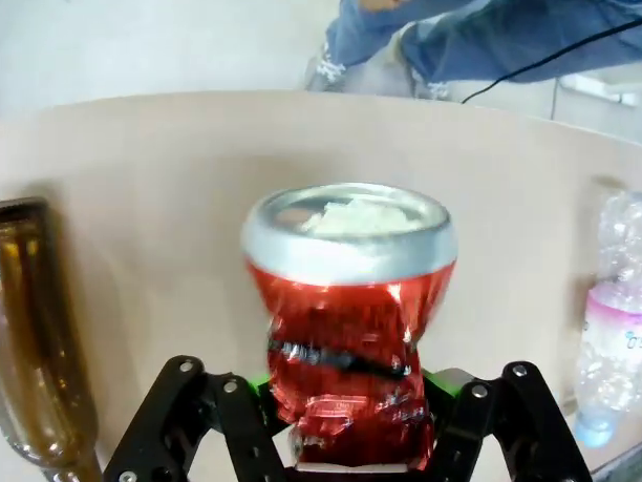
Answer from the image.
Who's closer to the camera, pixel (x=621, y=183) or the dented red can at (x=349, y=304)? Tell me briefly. Closer: the dented red can at (x=349, y=304)
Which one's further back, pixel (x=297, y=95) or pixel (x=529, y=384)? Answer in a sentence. The more distant is pixel (x=297, y=95).
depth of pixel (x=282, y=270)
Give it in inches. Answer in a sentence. It's 4 inches away.
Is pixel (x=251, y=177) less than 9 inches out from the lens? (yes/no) yes
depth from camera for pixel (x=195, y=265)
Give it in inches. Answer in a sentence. It's 6 inches away.
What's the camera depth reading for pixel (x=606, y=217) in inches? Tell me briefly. Estimated at 7 inches.
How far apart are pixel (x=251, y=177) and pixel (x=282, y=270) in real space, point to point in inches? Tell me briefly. Just about 3 inches.
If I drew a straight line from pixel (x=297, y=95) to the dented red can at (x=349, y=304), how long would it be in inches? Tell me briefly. Roughly 4 inches.
